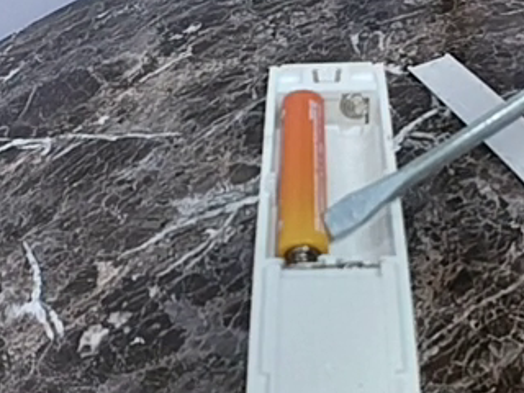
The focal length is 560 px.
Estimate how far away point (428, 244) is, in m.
0.237
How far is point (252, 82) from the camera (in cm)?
34.2
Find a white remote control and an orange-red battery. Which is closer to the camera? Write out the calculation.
White remote control: at (329, 390), depth ~ 8.7 cm
Orange-red battery: at (302, 174), depth ~ 11.6 cm
Compare the depths: 8.7 < 11.6
Closer to the camera: white remote control
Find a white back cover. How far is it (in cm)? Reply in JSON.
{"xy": [518, 144], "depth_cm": 27.0}
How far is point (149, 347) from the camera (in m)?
0.218
